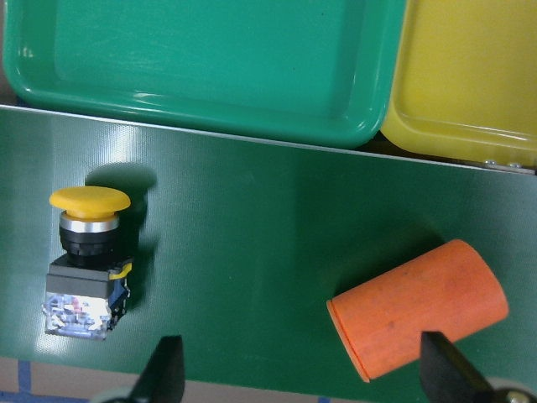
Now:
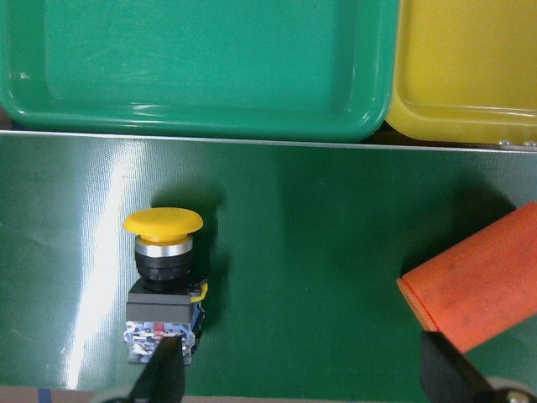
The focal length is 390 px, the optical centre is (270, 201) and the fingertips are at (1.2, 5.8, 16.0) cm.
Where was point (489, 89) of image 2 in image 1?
[484, 110]
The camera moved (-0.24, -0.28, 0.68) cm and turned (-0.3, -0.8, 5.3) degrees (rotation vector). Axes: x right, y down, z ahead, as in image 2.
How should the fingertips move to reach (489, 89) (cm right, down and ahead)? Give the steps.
Same point in image 1: (484, 110)
Lens distortion: small
With the camera's turn undone = (484, 110) rotated by (0.3, 0.8, -5.3) degrees = (482, 87)
Disparity in x = 482 - 489 = -7 px, too small to triangulate
Estimated depth ≈ 26.4 cm
Right of the camera = (x - centre x) × depth / focal length = (489 - 270) × 26.4 / 390 = 14.8 cm
Down from the camera = (y - centre y) × depth / focal length = (89 - 201) × 26.4 / 390 = -7.6 cm
From the fingertips = (right, down, depth) - fingertips = (14.8, -7.6, 26.4) - (1.2, 5.8, 16.0) = (13.6, -13.4, 10.4) cm
Would closing now pinch that exact spot? no
